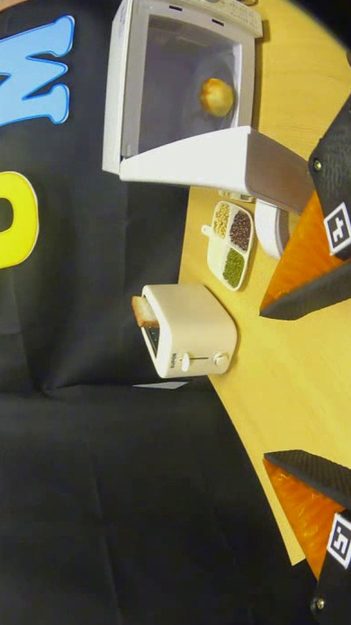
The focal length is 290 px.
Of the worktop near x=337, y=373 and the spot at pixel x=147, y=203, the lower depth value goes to the worktop near x=337, y=373.
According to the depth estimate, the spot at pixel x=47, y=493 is 601 mm from the camera.
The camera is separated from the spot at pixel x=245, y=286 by 524 mm.
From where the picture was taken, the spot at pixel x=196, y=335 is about 499 mm away.
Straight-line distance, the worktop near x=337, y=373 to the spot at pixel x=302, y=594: 705 mm.
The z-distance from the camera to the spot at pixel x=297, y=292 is 119 mm.
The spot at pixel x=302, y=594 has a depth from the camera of 445 mm.
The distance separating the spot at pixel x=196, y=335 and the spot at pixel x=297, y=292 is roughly 384 mm.
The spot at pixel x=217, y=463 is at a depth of 780 mm.
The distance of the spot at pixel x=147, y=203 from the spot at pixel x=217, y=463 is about 770 mm.
